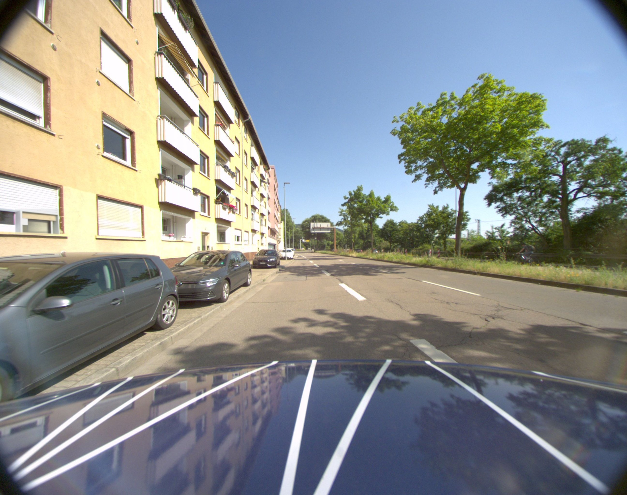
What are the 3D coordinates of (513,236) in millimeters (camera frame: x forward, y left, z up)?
(23894, -21598, 1445)

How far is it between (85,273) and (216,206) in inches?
537

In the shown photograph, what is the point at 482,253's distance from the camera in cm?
2607

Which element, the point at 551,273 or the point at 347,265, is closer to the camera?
the point at 551,273

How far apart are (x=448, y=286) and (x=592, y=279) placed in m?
3.85

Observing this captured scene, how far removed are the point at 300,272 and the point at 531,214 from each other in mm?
22720

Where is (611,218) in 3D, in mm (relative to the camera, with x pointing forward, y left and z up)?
(16627, -22418, 2375)

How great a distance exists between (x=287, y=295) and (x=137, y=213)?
697cm

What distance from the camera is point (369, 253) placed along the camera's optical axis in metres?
28.8

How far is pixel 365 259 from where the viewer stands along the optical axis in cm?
2574

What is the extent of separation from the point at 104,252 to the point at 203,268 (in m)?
3.20

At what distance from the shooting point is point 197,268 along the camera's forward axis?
25.0ft

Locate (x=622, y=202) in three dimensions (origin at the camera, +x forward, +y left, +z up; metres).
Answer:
(19.05, -26.61, 4.08)

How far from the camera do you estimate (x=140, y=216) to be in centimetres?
893

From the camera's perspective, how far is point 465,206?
13495 millimetres

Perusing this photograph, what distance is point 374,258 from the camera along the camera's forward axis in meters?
24.7

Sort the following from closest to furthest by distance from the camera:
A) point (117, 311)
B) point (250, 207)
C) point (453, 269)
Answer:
1. point (117, 311)
2. point (453, 269)
3. point (250, 207)

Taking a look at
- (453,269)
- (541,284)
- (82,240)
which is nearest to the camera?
(82,240)

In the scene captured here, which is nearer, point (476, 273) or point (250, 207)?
point (476, 273)

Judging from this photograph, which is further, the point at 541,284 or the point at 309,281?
the point at 309,281

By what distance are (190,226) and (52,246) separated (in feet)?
22.3

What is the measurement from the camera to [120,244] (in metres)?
7.98

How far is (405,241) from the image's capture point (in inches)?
1972
